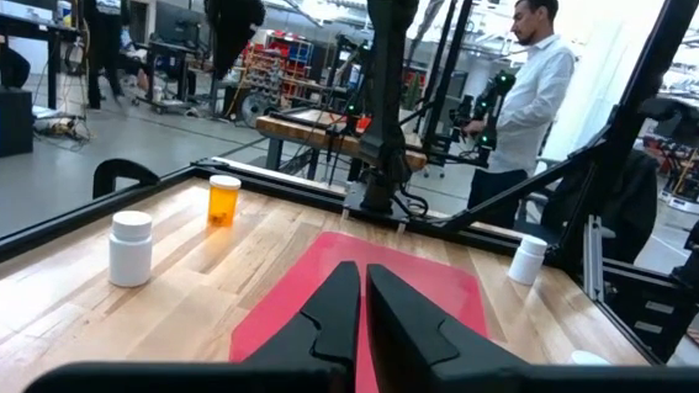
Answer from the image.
the white bottle at (131, 235) end-to-end length: 7.8cm
the white bottle at (131, 235) depth (from camera): 39.2cm
